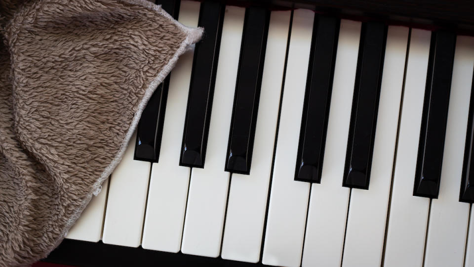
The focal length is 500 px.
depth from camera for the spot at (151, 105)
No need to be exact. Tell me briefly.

Estimated at 28 centimetres.

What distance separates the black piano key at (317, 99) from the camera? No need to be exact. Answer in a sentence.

The black piano key at (317, 99) sits about 29 centimetres away.

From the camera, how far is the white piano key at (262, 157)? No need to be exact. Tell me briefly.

Roughly 29 centimetres.

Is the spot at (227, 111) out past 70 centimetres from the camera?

No.

